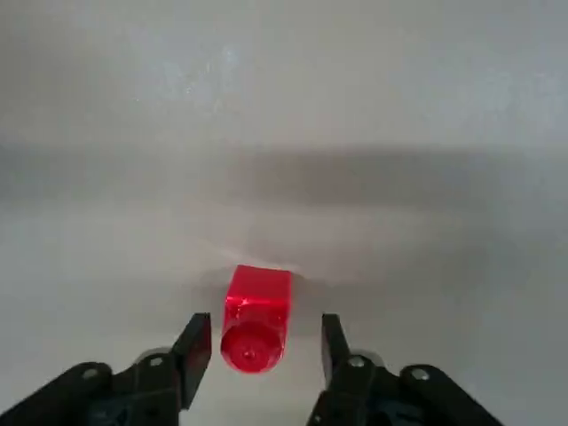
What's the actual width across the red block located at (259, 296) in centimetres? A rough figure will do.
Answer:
3 cm
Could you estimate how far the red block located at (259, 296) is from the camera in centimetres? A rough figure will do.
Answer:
16 cm
